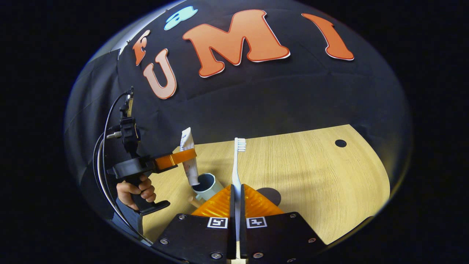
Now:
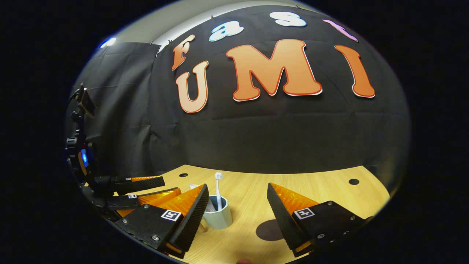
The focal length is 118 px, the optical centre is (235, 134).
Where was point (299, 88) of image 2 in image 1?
[264, 54]
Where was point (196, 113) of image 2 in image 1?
[171, 97]
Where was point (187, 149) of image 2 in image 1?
[175, 132]
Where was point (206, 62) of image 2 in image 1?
[166, 50]
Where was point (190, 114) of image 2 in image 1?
[166, 99]
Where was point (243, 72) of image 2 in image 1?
[202, 49]
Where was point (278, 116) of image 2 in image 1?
[248, 84]
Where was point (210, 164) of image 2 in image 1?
[199, 140]
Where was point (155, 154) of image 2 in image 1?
[149, 146]
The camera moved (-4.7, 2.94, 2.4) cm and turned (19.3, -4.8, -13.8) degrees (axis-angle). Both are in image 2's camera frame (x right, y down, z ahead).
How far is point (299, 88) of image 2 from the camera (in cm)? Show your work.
Match in image 1: (264, 54)
Lens distortion: too large to triangulate
Estimated depth ≈ 36.0 cm
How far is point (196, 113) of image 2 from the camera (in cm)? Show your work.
Match in image 1: (171, 97)
Lens distortion: too large to triangulate
Estimated depth ≈ 61.4 cm
